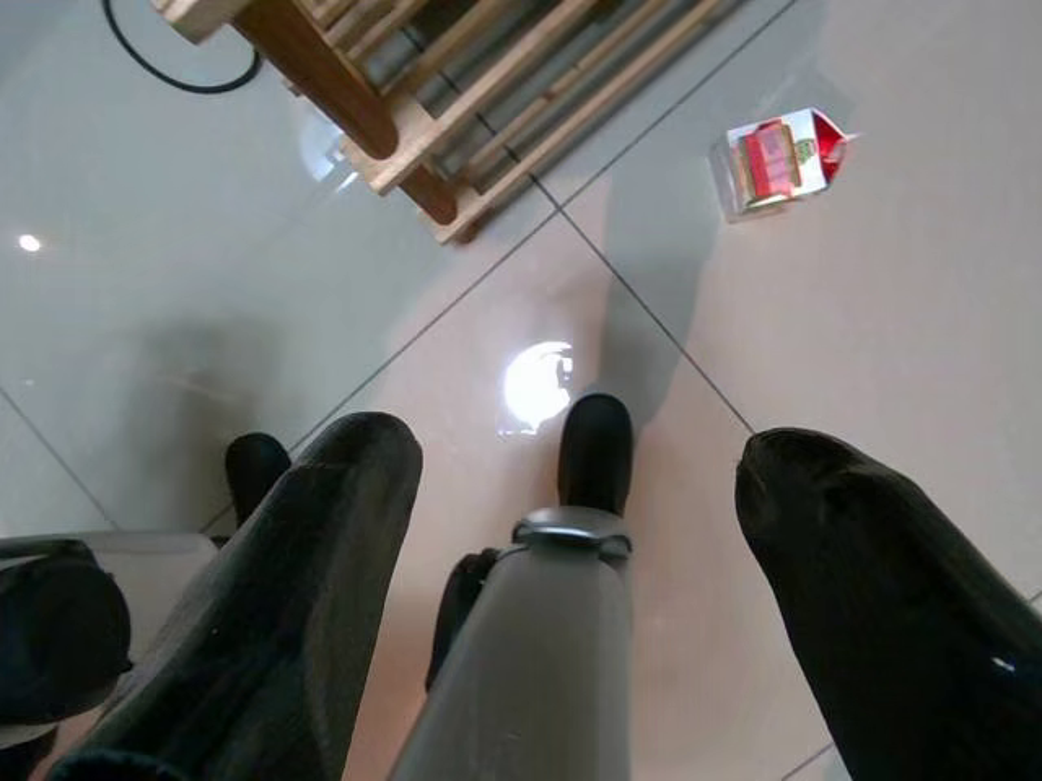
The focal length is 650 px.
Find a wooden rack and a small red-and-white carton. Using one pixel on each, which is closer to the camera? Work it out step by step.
Wooden rack: pixel (323, 44), depth ~ 27.3 cm
Small red-and-white carton: pixel (779, 161), depth ~ 54.2 cm
Comparison: 27.3 < 54.2
Closer: wooden rack
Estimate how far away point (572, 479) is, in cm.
62.6
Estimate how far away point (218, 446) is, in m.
0.695
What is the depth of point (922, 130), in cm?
58.1
